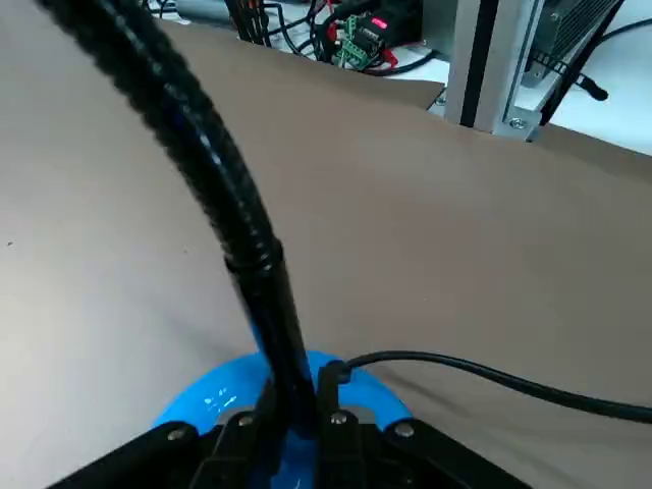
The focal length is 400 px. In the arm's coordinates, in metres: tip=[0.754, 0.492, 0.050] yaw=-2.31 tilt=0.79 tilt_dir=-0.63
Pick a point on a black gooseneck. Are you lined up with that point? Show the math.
Black gooseneck: pixel (209, 182)
Where the gripper would land if it went straight down: (305, 384)
Gap right in the image ≈ 0.004 m
Gap up in the image ≈ -0.007 m (measured parallel to the ground, though from here the point appears above the landing spot)
Image right, in the arm's axes = (cos(yaw), sin(yaw)) = (cos(-2.31), sin(-2.31)) = (-0.674, -0.739)
Image up, in the arm's axes = (-sin(yaw), cos(yaw)) = (0.739, -0.674)
Move = gap right × image right + gap up × image up = 0.004 × (-0.674, -0.739) + (-0.007) × (0.739, -0.674) = (-0.008, 0.002) m
Goal = tip + move = (0.754, 0.492) + (-0.008, 0.002) = (0.746, 0.494) m
Distance to move = √((-0.008)² + 0.002²) = 0.008 m
Lined up (within 0.02 m)? 0.008 < 0.02, so yes
